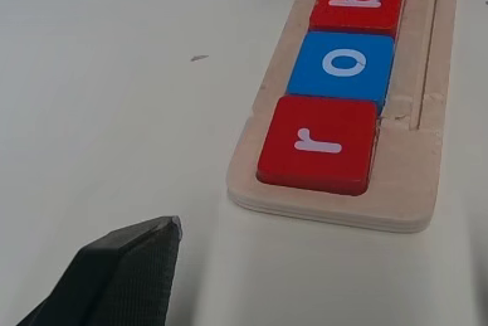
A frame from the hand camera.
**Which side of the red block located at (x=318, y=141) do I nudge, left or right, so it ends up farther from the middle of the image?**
left

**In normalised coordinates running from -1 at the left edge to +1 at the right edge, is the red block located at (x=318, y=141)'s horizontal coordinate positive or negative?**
positive

